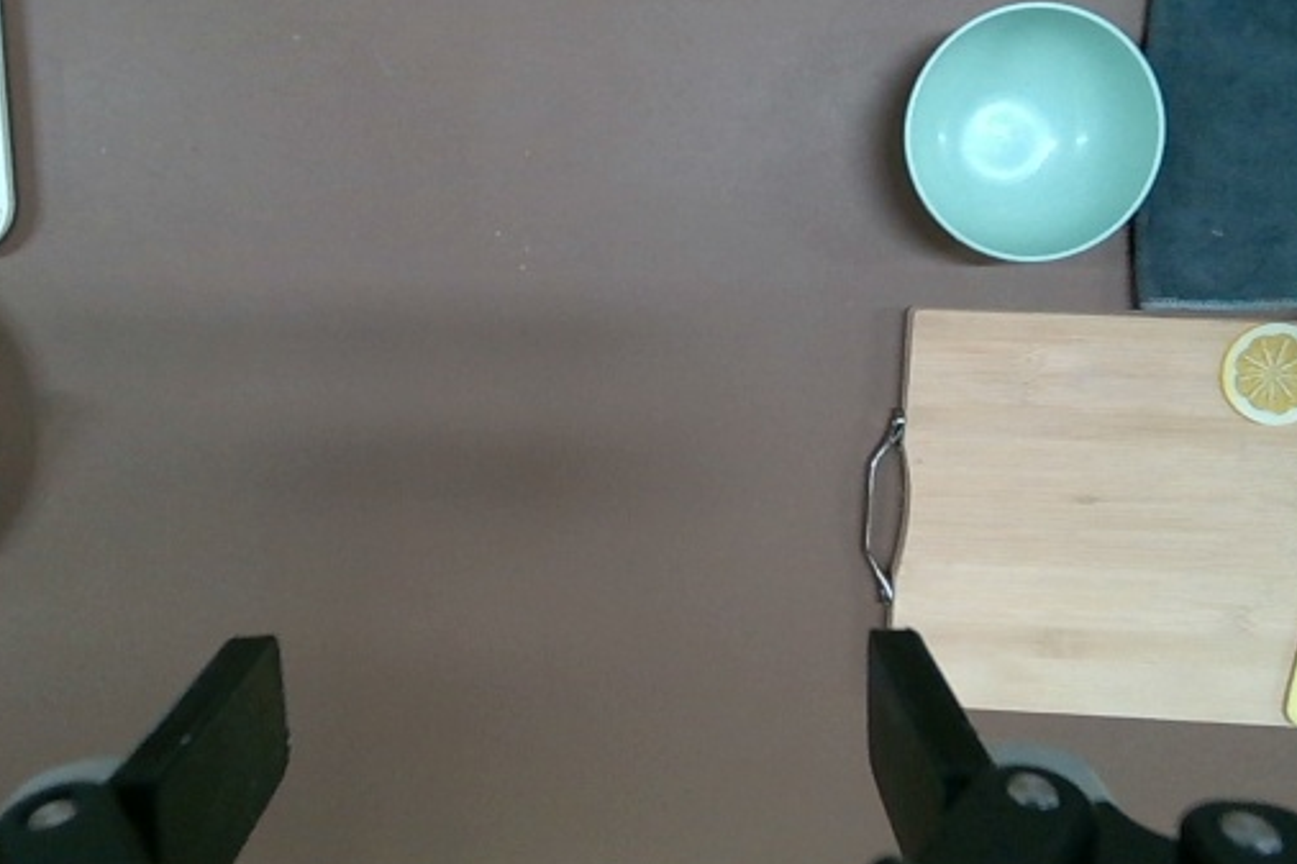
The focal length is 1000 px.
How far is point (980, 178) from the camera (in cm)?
55.9
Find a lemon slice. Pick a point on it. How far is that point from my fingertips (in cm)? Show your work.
Where the fingertips would meet: pixel (578, 647), depth ≈ 16.4 cm
Lemon slice: pixel (1272, 373), depth ≈ 55.5 cm
Ahead = object depth − fingertip depth = 55.5 − 16.4 = 39.1 cm
Right of the fingertips ≈ 36.5 cm
Down from the fingertips ≈ -1.1 cm
Straight-line distance = √(ahead² + right² + down²) = √(39.1² + 36.5² + (-1.1)²) = 53.5 cm
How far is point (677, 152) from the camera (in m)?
0.575
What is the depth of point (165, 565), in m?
0.613
